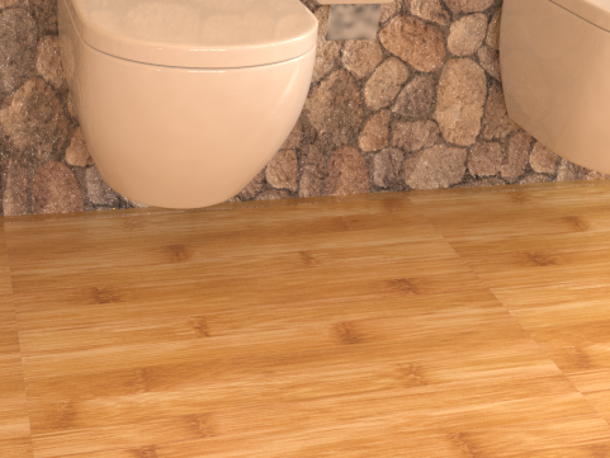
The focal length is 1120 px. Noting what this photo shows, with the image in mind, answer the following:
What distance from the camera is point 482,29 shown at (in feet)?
7.41

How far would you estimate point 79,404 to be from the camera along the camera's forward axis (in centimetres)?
166

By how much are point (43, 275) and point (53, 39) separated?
42cm

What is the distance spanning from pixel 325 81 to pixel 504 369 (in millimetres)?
694

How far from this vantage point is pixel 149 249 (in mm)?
2097

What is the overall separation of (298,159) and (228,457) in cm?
83

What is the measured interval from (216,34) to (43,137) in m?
0.60

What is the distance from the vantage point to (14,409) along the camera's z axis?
164 centimetres

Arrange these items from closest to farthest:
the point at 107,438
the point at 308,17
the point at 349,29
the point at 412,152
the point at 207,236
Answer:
1. the point at 107,438
2. the point at 308,17
3. the point at 349,29
4. the point at 207,236
5. the point at 412,152

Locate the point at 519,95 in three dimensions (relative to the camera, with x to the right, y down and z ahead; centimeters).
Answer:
(43, -27, 225)

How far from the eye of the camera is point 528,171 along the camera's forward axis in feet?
8.04

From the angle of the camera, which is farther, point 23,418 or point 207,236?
point 207,236

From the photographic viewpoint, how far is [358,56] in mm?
2203

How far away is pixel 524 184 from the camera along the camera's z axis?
8.08ft

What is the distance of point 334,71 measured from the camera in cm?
220

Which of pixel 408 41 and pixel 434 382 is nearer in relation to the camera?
pixel 434 382

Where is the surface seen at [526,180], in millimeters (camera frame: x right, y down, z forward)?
(482, -106, 2461)

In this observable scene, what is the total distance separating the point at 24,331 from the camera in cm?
182

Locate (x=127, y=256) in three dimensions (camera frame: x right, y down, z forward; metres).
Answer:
(-0.33, 0.05, 2.06)

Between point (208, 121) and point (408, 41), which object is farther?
point (408, 41)

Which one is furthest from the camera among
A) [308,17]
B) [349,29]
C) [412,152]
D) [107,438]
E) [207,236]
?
[412,152]

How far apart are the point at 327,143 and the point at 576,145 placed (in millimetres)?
489

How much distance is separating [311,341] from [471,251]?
47 centimetres
